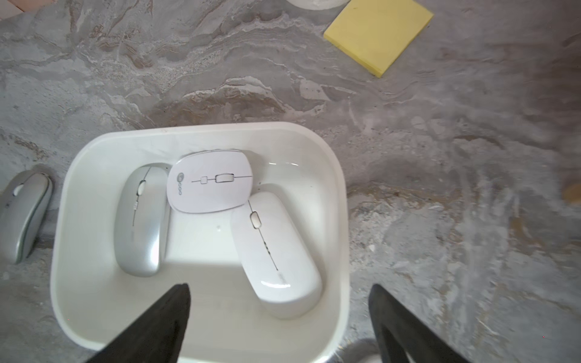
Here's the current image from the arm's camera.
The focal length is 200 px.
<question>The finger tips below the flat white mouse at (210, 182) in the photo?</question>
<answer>Yes.</answer>
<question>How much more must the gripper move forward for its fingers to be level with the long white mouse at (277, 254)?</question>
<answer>Roughly 0.070 metres.</answer>
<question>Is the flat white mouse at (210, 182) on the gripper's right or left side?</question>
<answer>I'd say left.</answer>
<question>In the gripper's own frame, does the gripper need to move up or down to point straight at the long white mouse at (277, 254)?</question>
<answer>You'd move down.</answer>
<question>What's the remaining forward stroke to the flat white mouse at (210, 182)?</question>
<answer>Still 0.112 metres.</answer>
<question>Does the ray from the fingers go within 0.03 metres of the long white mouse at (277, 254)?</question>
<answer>No.</answer>
